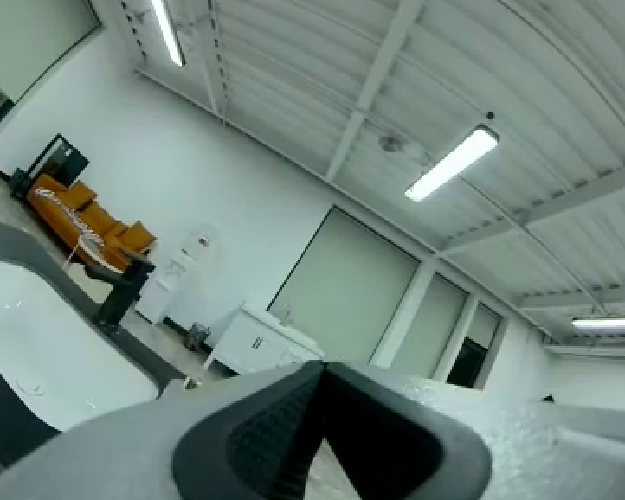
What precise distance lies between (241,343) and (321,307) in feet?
4.007

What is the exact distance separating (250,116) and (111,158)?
2.239 meters

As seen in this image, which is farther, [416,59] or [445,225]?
[445,225]

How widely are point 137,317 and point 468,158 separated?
11.794ft

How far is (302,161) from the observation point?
11.715 ft

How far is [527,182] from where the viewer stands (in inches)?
75.83

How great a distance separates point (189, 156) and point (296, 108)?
1.789 meters

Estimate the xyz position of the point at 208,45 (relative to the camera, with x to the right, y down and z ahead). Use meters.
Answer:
(-1.215, -2.324, 2.413)

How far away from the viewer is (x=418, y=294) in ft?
11.992

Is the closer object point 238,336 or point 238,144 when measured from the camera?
point 238,336

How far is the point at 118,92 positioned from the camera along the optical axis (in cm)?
348.7

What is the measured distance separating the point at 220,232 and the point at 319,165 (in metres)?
1.658

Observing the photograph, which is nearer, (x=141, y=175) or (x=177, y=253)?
(x=177, y=253)

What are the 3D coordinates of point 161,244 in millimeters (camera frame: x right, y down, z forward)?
(-2016, -54, 3257)

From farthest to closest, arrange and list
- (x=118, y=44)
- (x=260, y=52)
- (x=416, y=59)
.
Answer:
(x=118, y=44)
(x=260, y=52)
(x=416, y=59)

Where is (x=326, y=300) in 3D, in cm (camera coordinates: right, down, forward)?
(18.6, 68.5, 352.8)

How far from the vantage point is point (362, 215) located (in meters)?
3.837

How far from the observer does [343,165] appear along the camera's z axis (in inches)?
133.08

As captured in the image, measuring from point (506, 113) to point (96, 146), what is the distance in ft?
17.126

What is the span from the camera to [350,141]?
2605 mm

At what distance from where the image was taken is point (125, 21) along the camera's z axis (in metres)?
2.664

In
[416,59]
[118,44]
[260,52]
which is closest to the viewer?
[416,59]

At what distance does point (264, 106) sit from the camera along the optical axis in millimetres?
3156
